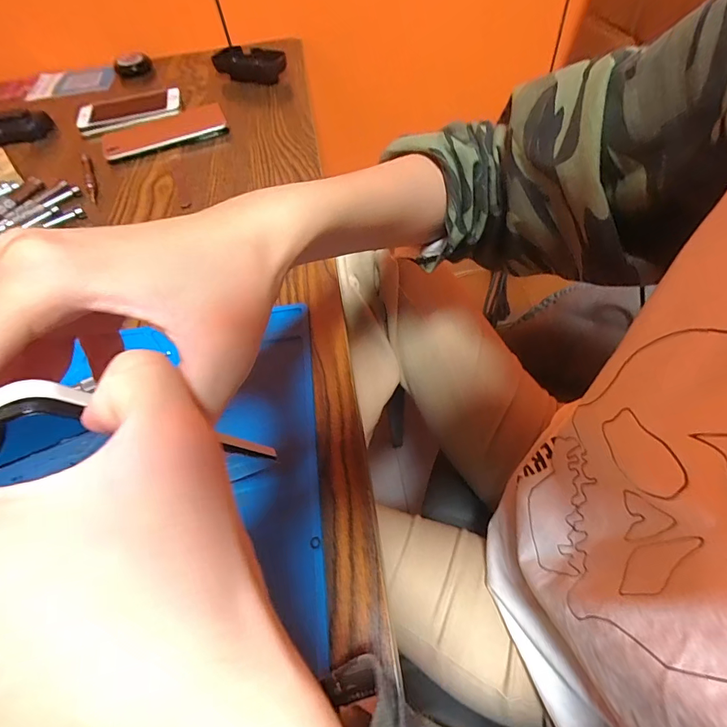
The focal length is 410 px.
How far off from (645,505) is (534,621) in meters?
0.154

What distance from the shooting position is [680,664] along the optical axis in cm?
18.1

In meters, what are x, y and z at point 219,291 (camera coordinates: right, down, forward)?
(-0.049, -0.024, 0.145)

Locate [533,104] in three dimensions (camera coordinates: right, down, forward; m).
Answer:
(0.109, -0.163, 0.266)

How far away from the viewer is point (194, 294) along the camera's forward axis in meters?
0.141

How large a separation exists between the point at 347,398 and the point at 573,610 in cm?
20.9

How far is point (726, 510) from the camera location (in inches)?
8.78

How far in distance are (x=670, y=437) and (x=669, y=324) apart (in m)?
0.072

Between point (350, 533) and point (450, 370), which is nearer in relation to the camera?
point (350, 533)

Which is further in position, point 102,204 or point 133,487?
point 102,204

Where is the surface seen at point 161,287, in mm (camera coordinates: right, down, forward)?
(-65, -24, 137)

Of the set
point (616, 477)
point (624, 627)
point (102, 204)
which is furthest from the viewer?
point (102, 204)

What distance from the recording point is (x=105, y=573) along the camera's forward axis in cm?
8.8

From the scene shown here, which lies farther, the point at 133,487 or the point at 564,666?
the point at 564,666

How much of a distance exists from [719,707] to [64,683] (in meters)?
0.235

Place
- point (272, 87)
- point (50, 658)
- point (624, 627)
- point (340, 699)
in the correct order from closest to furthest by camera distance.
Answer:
point (50, 658) → point (340, 699) → point (624, 627) → point (272, 87)

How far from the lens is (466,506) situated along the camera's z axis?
1.925ft

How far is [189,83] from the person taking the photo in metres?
0.647

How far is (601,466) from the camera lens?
326mm

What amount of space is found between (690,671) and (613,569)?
0.094 m

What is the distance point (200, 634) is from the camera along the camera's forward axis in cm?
9.0

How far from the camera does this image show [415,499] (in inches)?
40.48

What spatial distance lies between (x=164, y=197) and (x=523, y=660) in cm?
59.1
